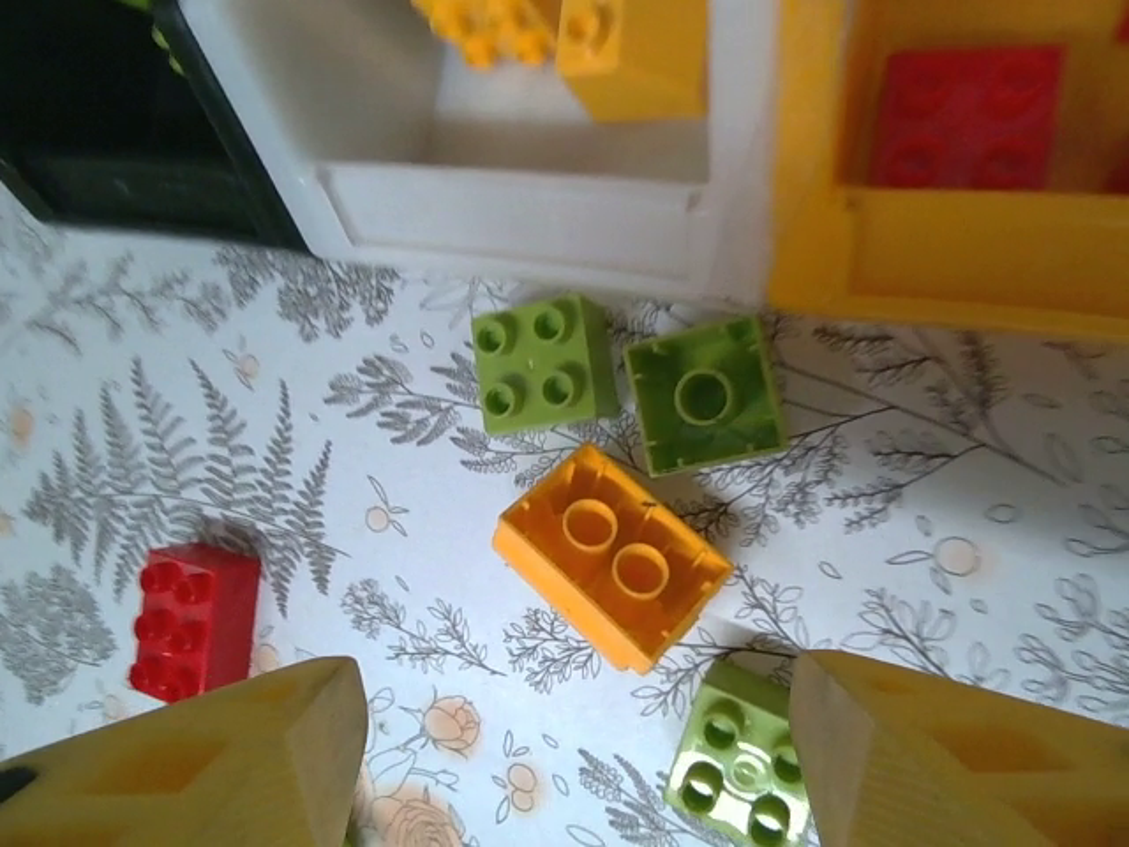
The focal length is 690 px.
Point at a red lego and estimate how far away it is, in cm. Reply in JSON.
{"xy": [194, 618], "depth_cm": 21.8}
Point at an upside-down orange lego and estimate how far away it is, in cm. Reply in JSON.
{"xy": [613, 556], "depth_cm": 16.3}
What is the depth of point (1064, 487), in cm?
15.0
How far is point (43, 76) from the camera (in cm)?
21.7
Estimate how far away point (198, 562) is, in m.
0.22
